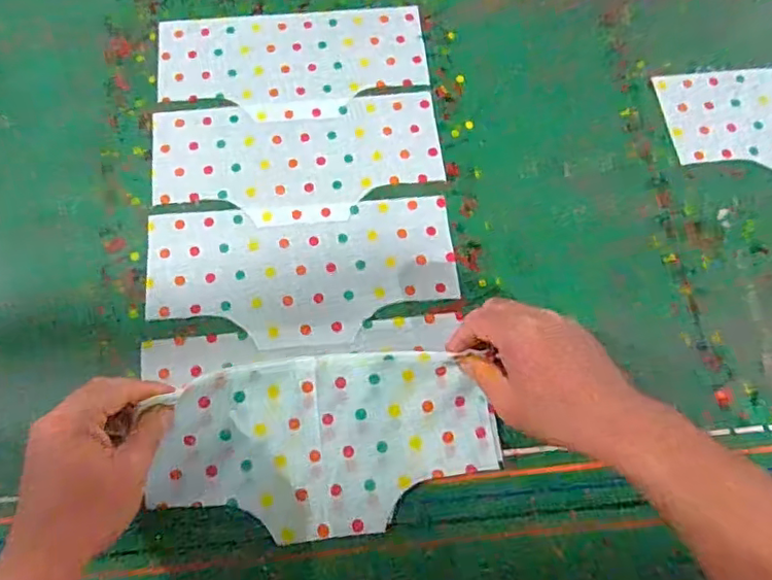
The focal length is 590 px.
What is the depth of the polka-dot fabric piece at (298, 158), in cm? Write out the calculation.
Endpoints: (152, 175), (442, 153)
Real size ≈ 29.3 cm
Apparent size = √((442 − 152)² + (175 − 153)²) = 291 px
Depth = focal length × real size ÷ apparent size = 590 × 29.3 ÷ 291 = 59.4 cm
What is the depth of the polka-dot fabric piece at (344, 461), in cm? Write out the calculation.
Endpoints: (146, 481), (498, 436)
Real size ≈ 28.6 cm
Apparent size = √((498 − 146)² + (481 − 436)²) = 355 px
Depth = focal length × real size ÷ apparent size = 590 × 28.6 ÷ 355 = 47.5 cm
